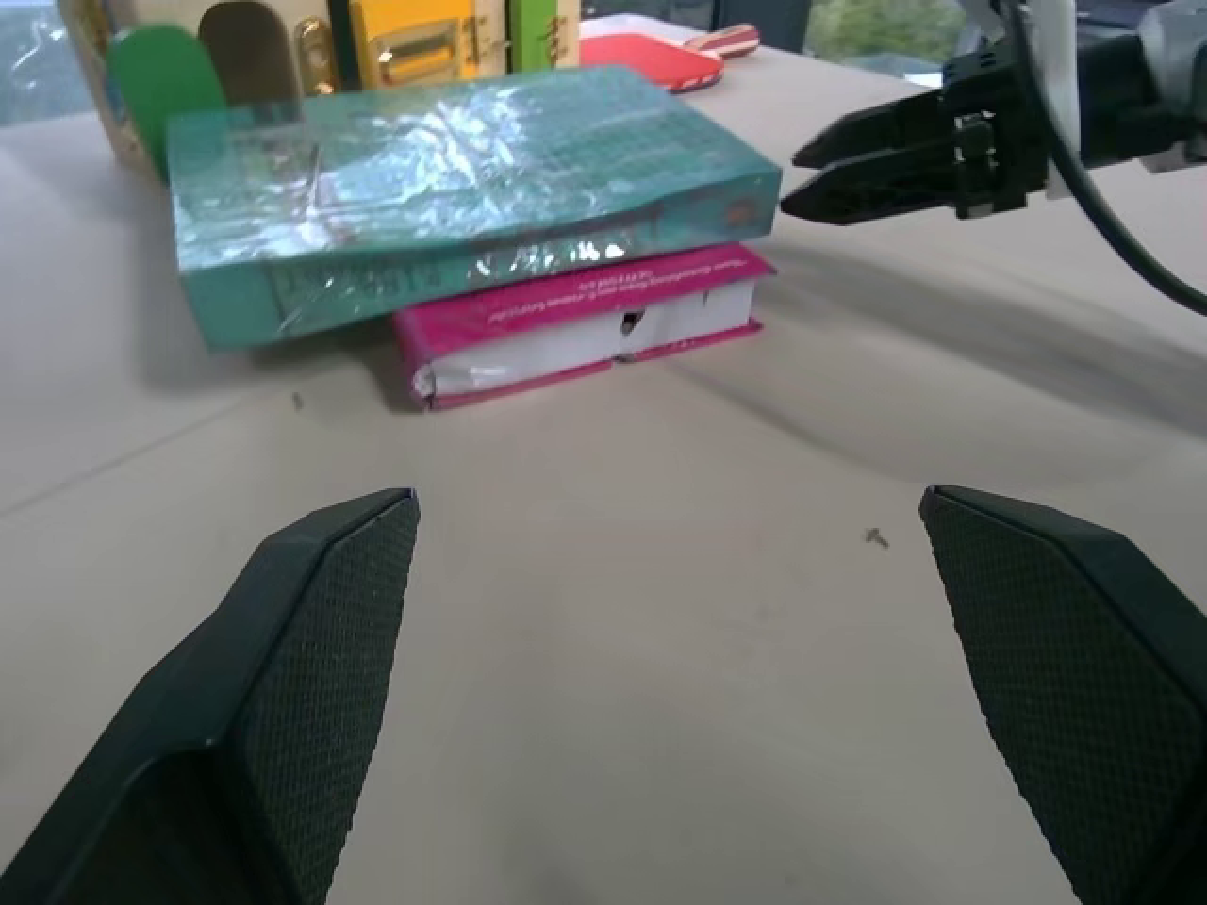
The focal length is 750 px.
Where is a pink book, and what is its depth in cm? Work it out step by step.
Position in the image: (487, 344)
Edge pixels: (577, 271), (599, 371)
Size in the image = √((599 - 577)² + (371 - 271)²) = 102 px
Real size ≈ 3.9 cm
Distance from the camera = focal length × real size / size in the image = 750 × 3.9 / 102 = 28.7 cm
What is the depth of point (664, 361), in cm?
30.2
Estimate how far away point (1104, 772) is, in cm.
6.6
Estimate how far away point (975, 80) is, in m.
0.26
